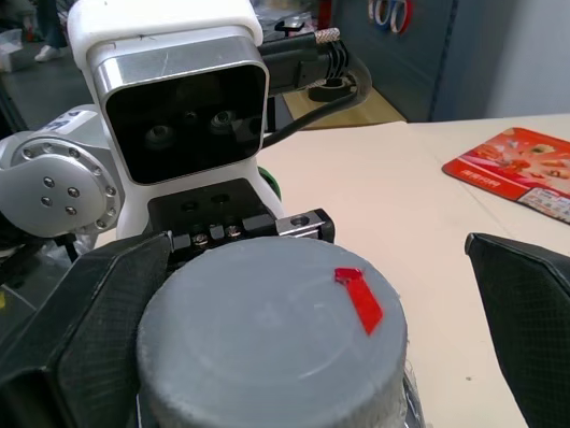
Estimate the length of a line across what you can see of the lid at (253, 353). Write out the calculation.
Actual size ≈ 4.5 cm
Opposite edges: (138, 353), (404, 353)
Apparent size = 404 − 138 = 266 px
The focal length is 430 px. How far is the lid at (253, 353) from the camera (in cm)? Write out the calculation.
Distance from the camera = focal length × actual size ÷ apparent size = 430 × 4.5 ÷ 266 = 7.3 cm
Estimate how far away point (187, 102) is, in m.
0.110
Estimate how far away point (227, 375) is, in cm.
6.7
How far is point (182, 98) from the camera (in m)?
0.107
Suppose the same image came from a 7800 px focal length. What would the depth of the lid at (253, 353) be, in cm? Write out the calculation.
Distance from the camera = focal length × actual size ÷ apparent size = 7800 × 4.5 ÷ 266 = 132.0 cm
